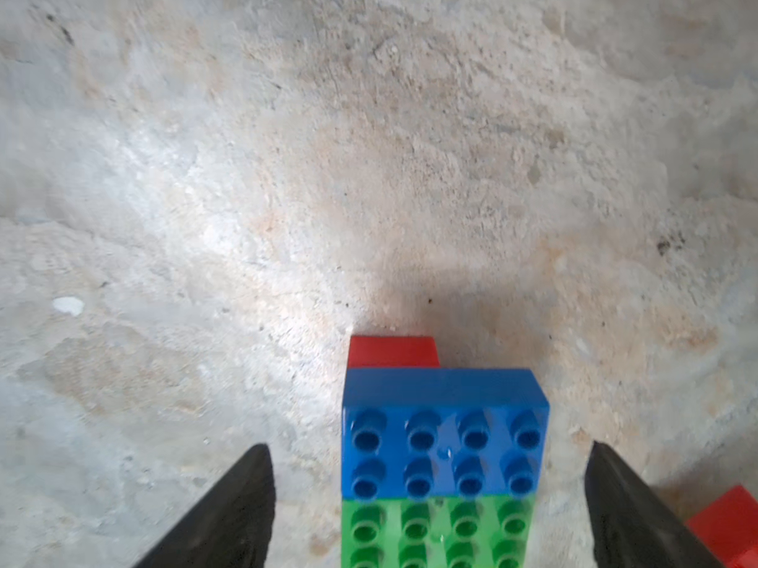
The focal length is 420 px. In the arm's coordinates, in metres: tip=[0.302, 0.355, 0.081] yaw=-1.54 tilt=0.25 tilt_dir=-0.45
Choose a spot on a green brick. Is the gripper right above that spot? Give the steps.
Green brick: at (440, 536)
Going straight down, the gripper lands at: (413, 367)
Offset right in the image ≈ 0.007 m
Offset up in the image ≈ -0.050 m
Image right, in the arm's axes = (cos(yaw), sin(yaw)) = (cos(-1.54), sin(-1.54)) = (0.031, -1.000)
Image up, in the arm's axes = (-sin(yaw), cos(yaw)) = (1.000, 0.031)
Move = offset right × image right + offset up × image up = 0.007 × (0.031, -1.000) + (-0.050) × (1.000, 0.031) = (-0.050, -0.009) m
New position = tip + move = (0.302, 0.355) + (-0.050, -0.009) = (0.252, 0.346) m
Length of the move = √((-0.050)² + (-0.009)²) = 0.051 m
Lined up (within 0.02 m)? 0.051 ≥ 0.02, so no
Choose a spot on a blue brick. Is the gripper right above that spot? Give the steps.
Blue brick: at (442, 435)
Going straight down, the gripper lands at: (413, 367)
Offset right in the image ≈ 0.007 m
Offset up in the image ≈ -0.014 m
Image right, in the arm's axes = (cos(yaw), sin(yaw)) = (cos(-1.54), sin(-1.54)) = (0.031, -1.000)
Image up, in the arm's axes = (-sin(yaw), cos(yaw)) = (1.000, 0.031)
Move = offset right × image right + offset up × image up = 0.007 × (0.031, -1.000) + (-0.014) × (1.000, 0.031) = (-0.014, -0.007) m
New position = tip + move = (0.302, 0.355) + (-0.014, -0.007) = (0.288, 0.348) m
Length of the move = √((-0.014)² + (-0.007)²) = 0.016 m
Lined up (within 0.02 m)? 0.016 < 0.02, so yes
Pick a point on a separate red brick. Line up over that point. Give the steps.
Separate red brick: at (748, 531)
Going straight down, the gripper lands at: (413, 367)
Offset right in the image ≈ 0.125 m
Offset up in the image ≈ -0.069 m
Image right, in the arm's axes = (cos(yaw), sin(yaw)) = (cos(-1.54), sin(-1.54)) = (0.031, -1.000)
Image up, in the arm's axes = (-sin(yaw), cos(yaw)) = (1.000, 0.031)
Move = offset right × image right + offset up × image up = 0.125 × (0.031, -1.000) + (-0.069) × (1.000, 0.031) = (-0.065, -0.127) m
New position = tip + move = (0.302, 0.355) + (-0.065, -0.127) = (0.237, 0.228) m
Length of the move = √((-0.065)² + (-0.127)²) = 0.143 m
Lined up to begin with (within 0.02 m)? 0.143 ≥ 0.02, so no
